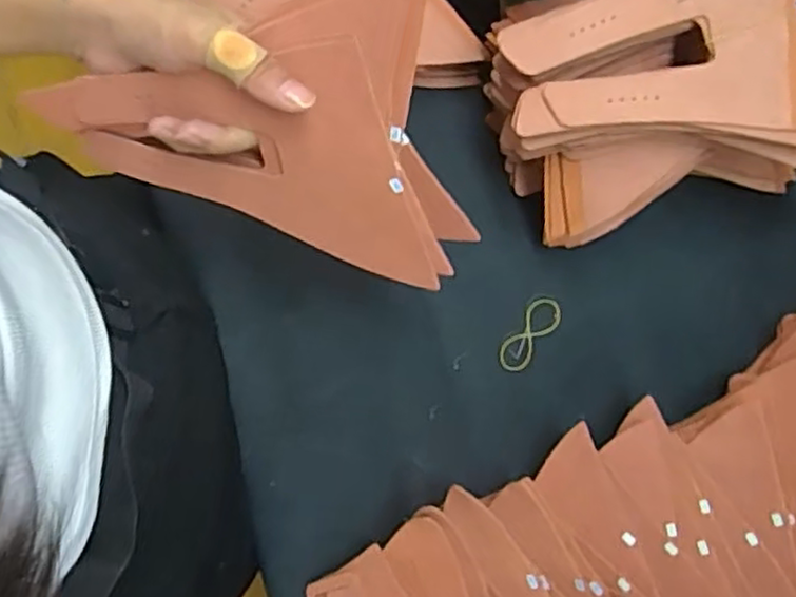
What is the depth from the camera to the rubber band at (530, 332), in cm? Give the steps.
Edge pixels: (554, 299), (505, 372)
Physical size across the line of sight ~ 6.6 cm
Apparent size = sqrt((554 - 505)**2 + (372 - 299)**2) = 88 px
Focal length ~ 740 px
Distance = focal length * physical size / apparent size = 740 * 6.6 / 88 = 55.5 cm
